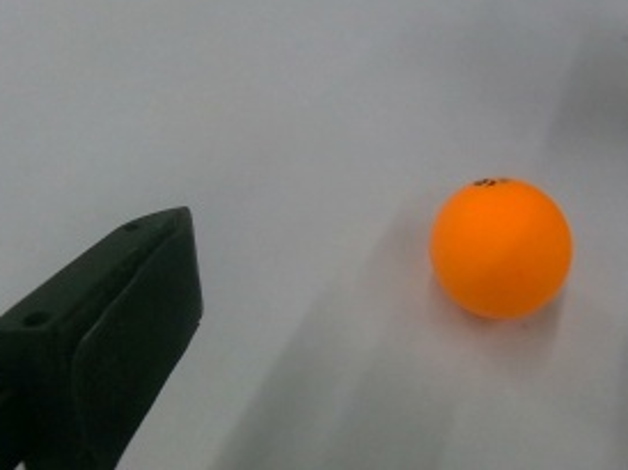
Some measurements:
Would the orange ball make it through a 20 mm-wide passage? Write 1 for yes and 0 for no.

0

